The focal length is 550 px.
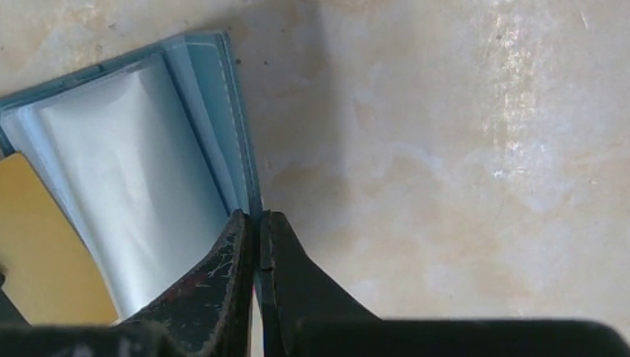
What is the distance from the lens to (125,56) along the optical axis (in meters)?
0.197

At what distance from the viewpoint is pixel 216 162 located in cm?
20.2

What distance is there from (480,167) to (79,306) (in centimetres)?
16.8

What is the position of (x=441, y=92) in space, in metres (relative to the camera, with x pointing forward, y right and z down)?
(0.190, 0.043, -0.030)

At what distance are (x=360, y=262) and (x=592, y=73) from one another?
107 millimetres

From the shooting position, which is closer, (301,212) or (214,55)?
(214,55)

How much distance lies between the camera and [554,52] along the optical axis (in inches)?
7.09

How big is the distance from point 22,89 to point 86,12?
45 millimetres

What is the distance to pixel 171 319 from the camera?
0.254ft

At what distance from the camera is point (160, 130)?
19.3 centimetres

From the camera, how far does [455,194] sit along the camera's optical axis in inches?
8.11

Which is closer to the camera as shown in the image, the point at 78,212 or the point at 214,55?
the point at 214,55

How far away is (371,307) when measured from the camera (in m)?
0.234

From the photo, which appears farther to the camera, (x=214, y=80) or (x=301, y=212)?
(x=301, y=212)

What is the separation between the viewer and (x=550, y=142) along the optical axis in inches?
7.62

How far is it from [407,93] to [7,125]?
0.155 metres

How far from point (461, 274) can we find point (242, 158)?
9.6cm

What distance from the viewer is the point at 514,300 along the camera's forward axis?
0.223 m

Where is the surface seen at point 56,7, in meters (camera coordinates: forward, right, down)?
(0.191, -0.094, -0.062)

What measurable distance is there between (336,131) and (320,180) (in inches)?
0.81

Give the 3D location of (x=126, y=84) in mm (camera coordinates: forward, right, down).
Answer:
(187, -66, -33)
